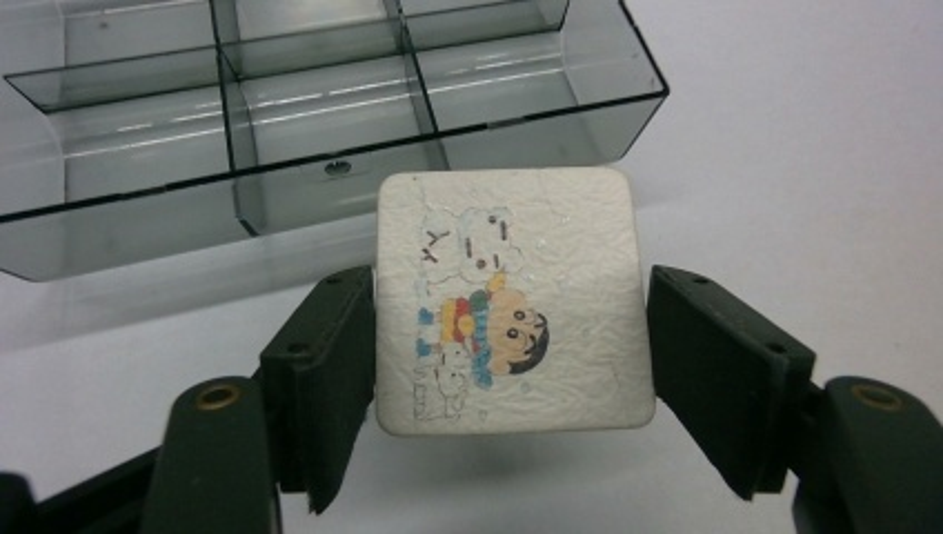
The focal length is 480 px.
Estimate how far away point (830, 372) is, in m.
0.160
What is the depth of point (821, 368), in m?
0.160
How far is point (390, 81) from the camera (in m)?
0.177
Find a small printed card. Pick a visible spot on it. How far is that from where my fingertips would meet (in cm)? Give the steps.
Where the fingertips would meet: pixel (512, 299), depth ≈ 11.4 cm
Small printed card: pixel (512, 330), depth ≈ 9.1 cm
Forward = object depth − fingertip depth = 9.1 − 11.4 = -2.3 cm
Right of the fingertips ≈ -0.2 cm
Down from the fingertips ≈ 0.4 cm
Total distance = √(forward² + right² + down²) = √((-2.3)² + (-0.2)² + 0.4²) = 2.3 cm
